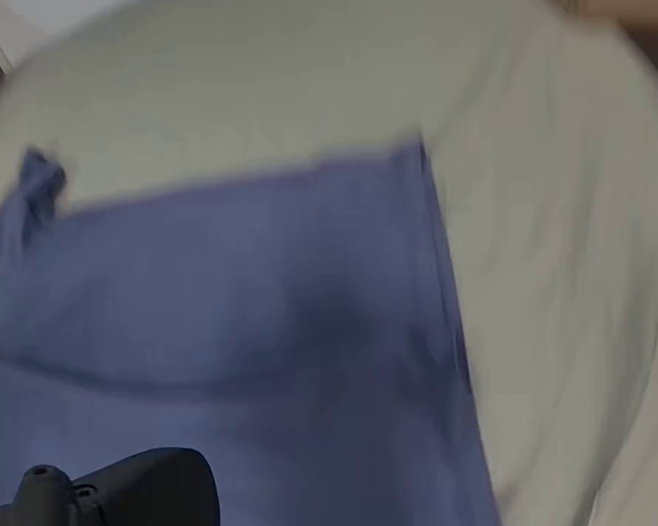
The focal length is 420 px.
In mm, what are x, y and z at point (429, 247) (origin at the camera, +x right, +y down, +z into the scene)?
(73, -12, 301)

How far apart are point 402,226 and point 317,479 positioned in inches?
7.44

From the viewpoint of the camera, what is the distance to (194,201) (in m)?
0.391

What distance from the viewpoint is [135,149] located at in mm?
476

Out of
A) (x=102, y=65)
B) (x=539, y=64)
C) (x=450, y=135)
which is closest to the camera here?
(x=450, y=135)

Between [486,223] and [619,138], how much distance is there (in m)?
0.168

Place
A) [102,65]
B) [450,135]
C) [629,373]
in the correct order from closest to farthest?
[629,373], [450,135], [102,65]

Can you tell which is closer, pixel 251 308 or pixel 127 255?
pixel 251 308

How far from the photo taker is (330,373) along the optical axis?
27.1 cm

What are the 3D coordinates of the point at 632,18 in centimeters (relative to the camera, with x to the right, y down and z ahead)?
(37.8, -33.1, 38.9)

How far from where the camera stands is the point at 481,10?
18.97 inches

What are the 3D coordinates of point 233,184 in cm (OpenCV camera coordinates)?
(-9.1, -7.2, 39.0)

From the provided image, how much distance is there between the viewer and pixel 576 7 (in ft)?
1.326

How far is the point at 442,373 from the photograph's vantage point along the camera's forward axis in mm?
252

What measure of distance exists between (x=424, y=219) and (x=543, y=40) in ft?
1.035

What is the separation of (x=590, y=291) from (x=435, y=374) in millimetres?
123

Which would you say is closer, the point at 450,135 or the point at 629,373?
the point at 629,373

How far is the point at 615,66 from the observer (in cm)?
36.7

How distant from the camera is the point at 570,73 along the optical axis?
37.3 centimetres

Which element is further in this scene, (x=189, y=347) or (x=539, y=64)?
(x=539, y=64)

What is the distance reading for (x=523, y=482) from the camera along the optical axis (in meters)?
0.202

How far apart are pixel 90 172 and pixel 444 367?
0.474 meters

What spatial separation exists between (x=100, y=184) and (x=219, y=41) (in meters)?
0.291
